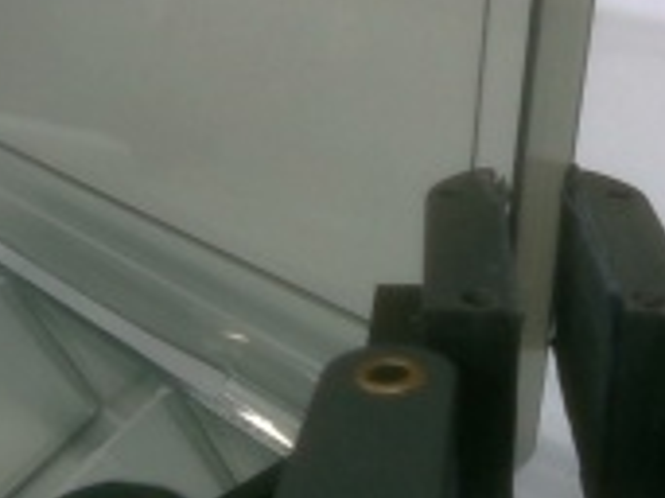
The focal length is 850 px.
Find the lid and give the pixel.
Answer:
[211, 71]

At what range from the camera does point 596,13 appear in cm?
25.5

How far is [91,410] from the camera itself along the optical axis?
0.602ft

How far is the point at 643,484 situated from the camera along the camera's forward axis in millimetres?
77

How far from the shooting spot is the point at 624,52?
0.777 ft
